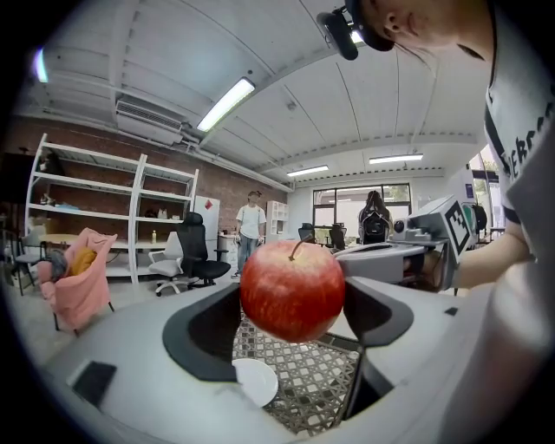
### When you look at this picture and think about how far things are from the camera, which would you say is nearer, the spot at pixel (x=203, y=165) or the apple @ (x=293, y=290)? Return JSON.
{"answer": "apple @ (x=293, y=290)"}

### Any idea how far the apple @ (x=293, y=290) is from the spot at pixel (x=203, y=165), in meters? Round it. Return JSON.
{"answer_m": 3.2}

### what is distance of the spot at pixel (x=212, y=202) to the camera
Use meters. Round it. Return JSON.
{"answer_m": 2.2}

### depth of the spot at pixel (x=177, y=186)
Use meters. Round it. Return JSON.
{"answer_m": 2.0}

